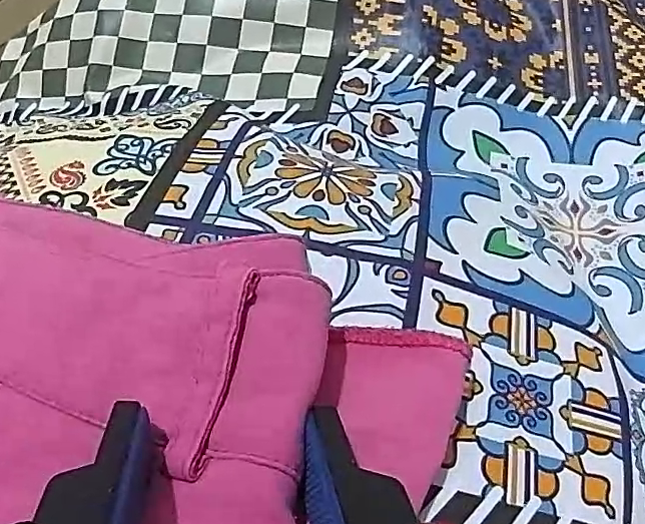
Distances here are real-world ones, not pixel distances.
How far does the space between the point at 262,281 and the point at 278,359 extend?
21mm

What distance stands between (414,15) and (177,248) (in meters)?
0.18

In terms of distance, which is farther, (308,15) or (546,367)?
(308,15)

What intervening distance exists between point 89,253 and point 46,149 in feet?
0.30

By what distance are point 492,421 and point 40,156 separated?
179 millimetres

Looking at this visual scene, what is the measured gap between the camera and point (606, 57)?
0.27 m

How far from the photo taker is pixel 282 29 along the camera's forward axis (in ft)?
0.90

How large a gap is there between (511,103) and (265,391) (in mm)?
199

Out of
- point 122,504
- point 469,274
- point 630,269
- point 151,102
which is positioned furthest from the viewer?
point 151,102

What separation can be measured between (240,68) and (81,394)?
190 millimetres

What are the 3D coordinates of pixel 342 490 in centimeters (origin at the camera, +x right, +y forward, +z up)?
(0.4, 9.1, -3.5)

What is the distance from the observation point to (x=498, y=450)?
0.14 metres

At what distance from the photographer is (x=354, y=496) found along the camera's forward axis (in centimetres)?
9.0

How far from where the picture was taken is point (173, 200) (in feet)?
0.62

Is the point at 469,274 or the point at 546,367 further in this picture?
the point at 469,274

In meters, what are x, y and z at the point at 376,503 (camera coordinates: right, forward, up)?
(0.009, 0.089, -0.036)

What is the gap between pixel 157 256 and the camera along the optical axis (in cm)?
14.9

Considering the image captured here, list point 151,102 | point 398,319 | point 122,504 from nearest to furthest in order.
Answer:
point 122,504 < point 398,319 < point 151,102

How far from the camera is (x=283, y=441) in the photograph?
11.4 centimetres

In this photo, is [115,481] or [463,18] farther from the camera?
[463,18]

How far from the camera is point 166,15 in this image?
27.6cm

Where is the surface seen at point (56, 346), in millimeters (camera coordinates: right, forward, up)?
(-61, 132, -19)

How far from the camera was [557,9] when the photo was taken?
28.4 cm
